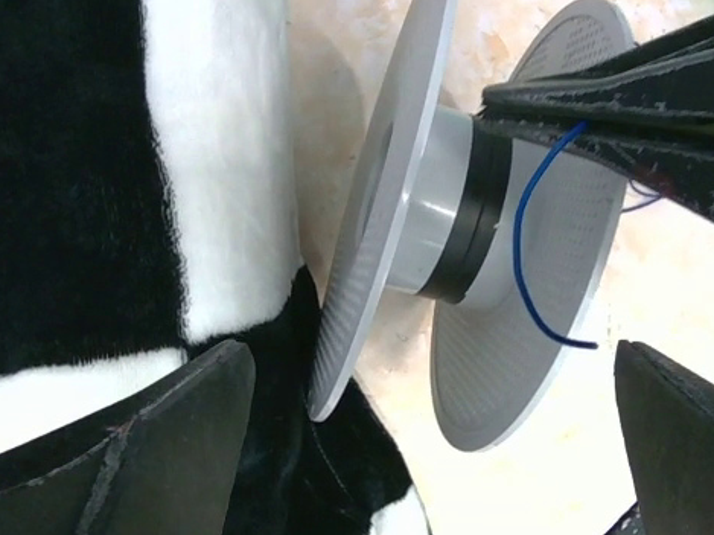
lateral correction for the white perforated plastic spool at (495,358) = right
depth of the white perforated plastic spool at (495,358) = 0.255m
